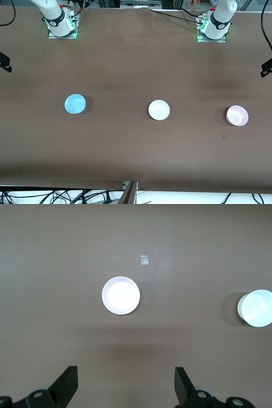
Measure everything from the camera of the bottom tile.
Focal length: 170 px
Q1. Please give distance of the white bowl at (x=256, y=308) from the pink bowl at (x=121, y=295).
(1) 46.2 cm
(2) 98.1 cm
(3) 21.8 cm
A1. 1

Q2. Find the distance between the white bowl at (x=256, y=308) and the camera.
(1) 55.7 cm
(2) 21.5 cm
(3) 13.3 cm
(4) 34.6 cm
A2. 1

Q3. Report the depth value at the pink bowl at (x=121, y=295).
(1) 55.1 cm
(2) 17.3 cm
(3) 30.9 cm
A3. 1

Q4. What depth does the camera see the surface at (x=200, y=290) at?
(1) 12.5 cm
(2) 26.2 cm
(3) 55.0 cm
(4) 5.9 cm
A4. 3

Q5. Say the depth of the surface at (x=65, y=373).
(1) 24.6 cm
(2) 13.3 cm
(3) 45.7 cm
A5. 2

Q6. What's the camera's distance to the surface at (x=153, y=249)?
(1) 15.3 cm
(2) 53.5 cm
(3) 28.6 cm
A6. 2

